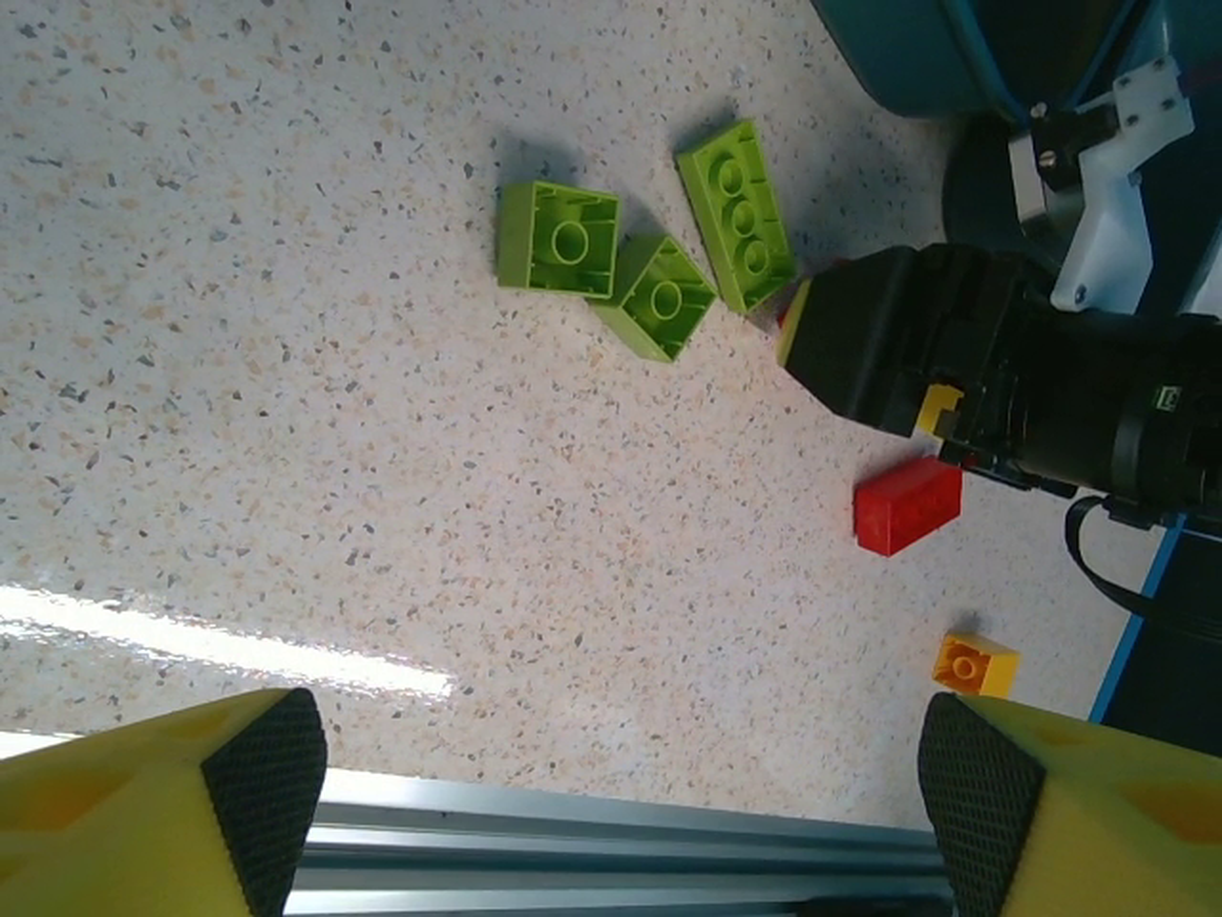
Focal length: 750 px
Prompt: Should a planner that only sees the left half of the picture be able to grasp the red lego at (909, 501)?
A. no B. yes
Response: A

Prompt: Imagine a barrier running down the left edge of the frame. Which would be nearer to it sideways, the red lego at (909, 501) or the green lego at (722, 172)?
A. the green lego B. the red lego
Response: A

